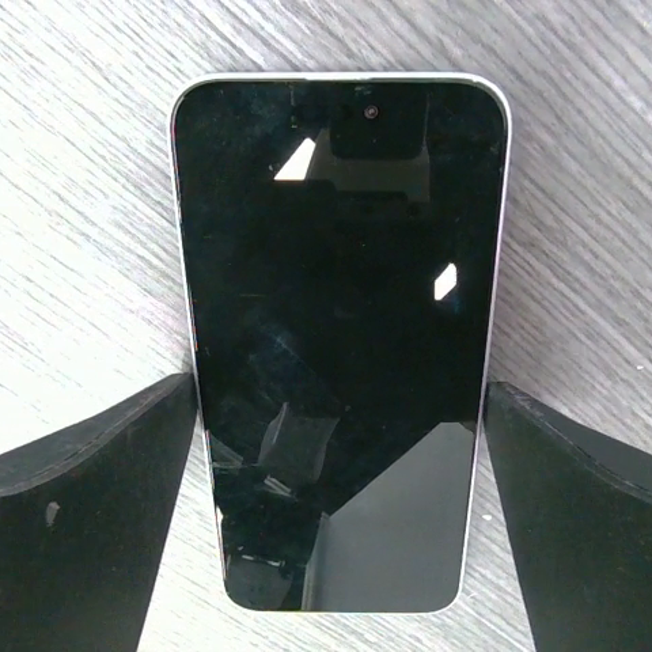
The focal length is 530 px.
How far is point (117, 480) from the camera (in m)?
0.10
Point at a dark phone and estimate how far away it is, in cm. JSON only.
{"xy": [340, 200], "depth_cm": 12.3}
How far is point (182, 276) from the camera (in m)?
0.14
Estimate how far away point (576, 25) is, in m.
0.12
